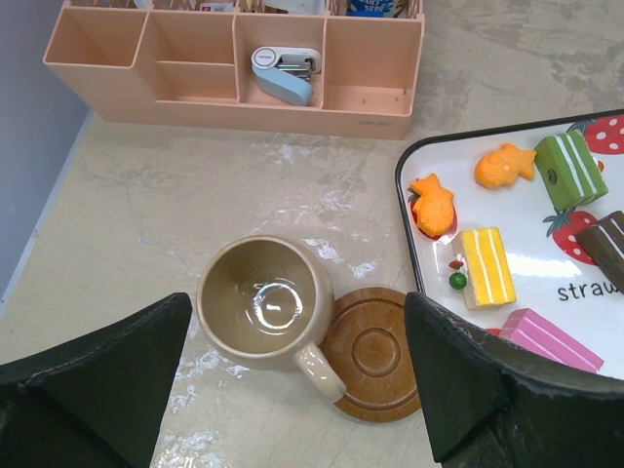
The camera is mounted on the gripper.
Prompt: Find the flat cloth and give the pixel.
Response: The camera can't see the flat cloth from here.

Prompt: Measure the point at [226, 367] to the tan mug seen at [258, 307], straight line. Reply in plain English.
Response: Straight-line distance, the point at [226, 367] to the tan mug seen at [258, 307]: 0.059 metres.

